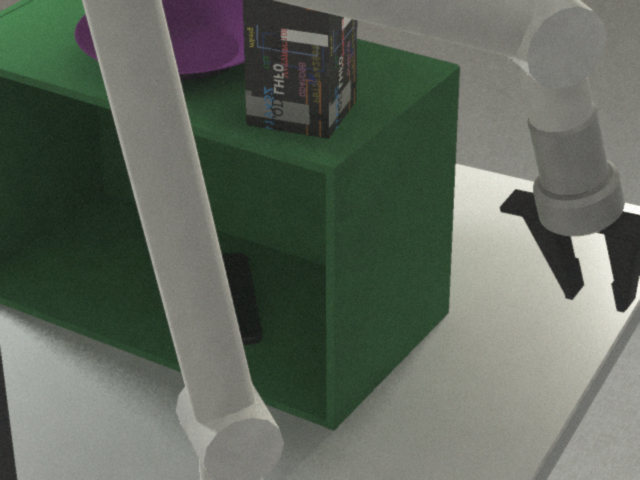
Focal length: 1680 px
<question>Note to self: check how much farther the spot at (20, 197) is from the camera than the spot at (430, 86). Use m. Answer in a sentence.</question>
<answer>Relative to the spot at (430, 86), the spot at (20, 197) is further back by 0.22 m.</answer>
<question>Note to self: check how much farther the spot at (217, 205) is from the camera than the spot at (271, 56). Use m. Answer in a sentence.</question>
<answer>Relative to the spot at (271, 56), the spot at (217, 205) is further back by 0.36 m.</answer>
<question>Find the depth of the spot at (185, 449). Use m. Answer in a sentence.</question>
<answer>The spot at (185, 449) has a depth from the camera of 1.38 m.</answer>
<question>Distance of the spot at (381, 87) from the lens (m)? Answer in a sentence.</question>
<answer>From the viewpoint of this photo, the spot at (381, 87) is 1.38 m away.</answer>
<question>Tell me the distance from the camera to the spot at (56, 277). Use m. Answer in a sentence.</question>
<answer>The spot at (56, 277) appears at a camera distance of 1.58 m.</answer>
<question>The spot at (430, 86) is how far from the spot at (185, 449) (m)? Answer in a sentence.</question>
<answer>The 3D distance between the spot at (185, 449) and the spot at (430, 86) comes to 0.36 m.</answer>
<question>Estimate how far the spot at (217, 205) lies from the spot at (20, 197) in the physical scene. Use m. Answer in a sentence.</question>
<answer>From the spot at (20, 197) to the spot at (217, 205) it is 0.19 m.</answer>
